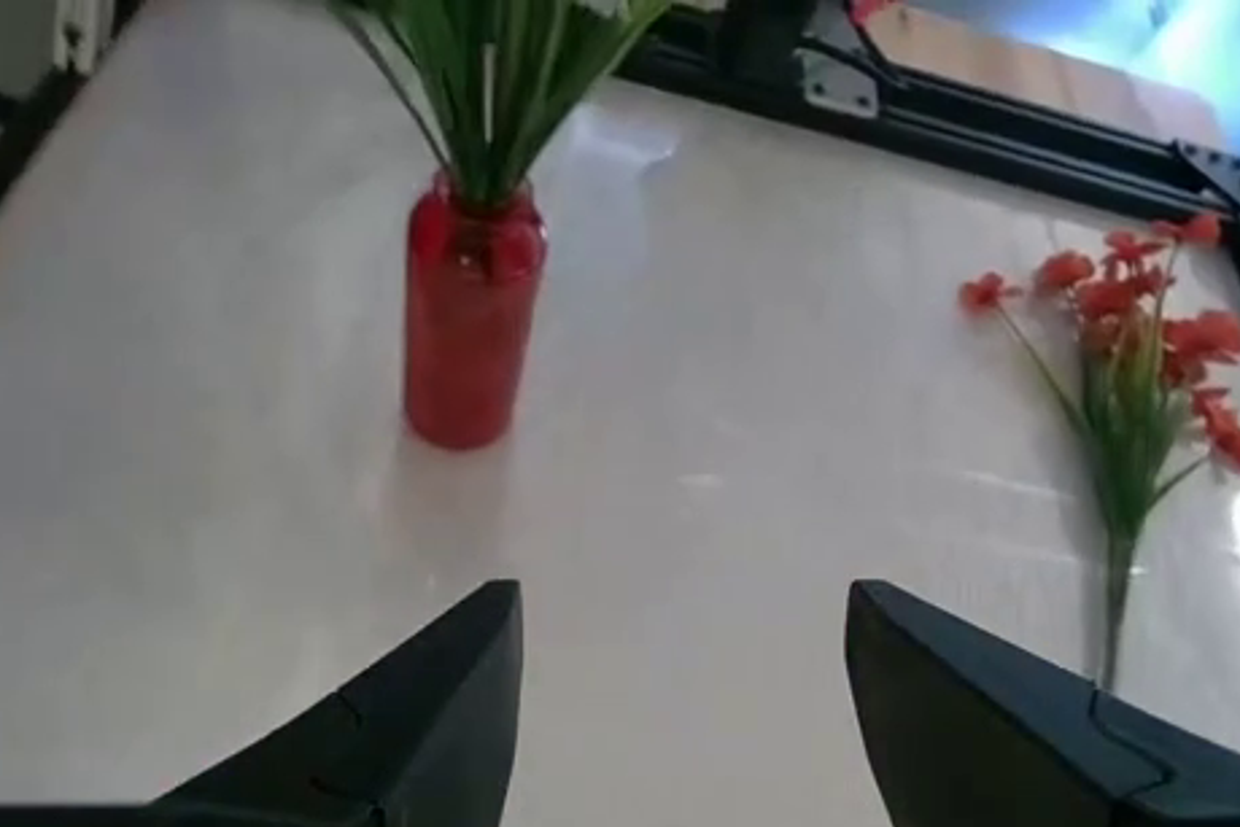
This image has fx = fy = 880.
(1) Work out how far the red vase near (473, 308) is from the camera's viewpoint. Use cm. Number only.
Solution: 32.4
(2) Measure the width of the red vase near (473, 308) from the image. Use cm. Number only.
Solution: 4.8
